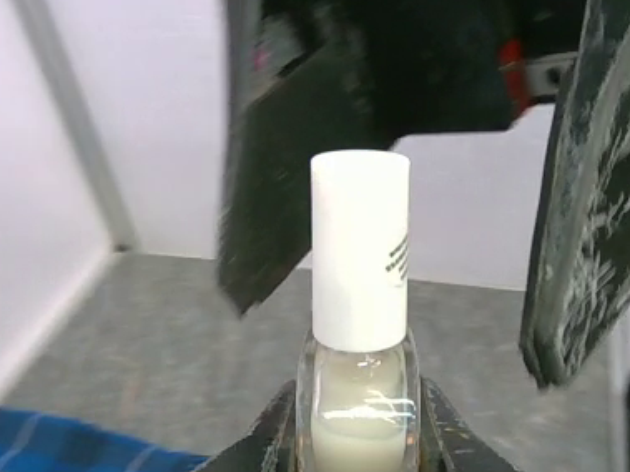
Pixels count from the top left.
(1) If the picture loses rows of pixels from its top, does the white cap at (358, 185) outlast the bottle at (358, 376)? Format: JSON
Solution: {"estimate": "no"}
(2) If y grows downward from the top of the photo, does the bottle at (358, 376) have a smaller y than the white cap at (358, 185)? Format: JSON
Solution: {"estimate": "no"}
